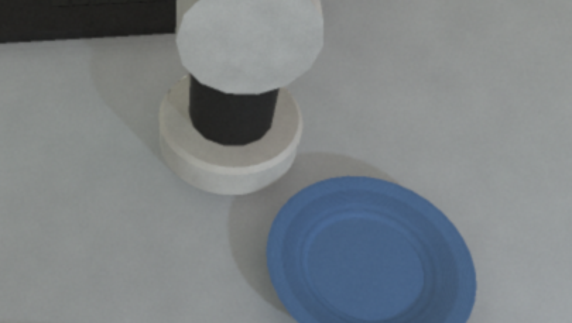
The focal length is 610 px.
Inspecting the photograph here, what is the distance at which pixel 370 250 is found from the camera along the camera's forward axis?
18.59 inches

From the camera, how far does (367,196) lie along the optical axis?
493mm

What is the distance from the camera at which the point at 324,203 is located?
0.483 metres

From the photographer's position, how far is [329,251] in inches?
18.33

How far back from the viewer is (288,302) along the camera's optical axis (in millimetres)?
422

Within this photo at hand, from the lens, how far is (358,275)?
0.457 metres

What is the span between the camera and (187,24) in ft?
1.176

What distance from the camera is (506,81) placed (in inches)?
24.28

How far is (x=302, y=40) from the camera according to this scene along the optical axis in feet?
1.240

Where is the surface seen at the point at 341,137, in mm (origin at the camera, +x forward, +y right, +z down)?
(543, 45, -20)

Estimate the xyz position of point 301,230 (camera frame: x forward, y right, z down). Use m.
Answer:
(0.466, 0.011, 0.053)
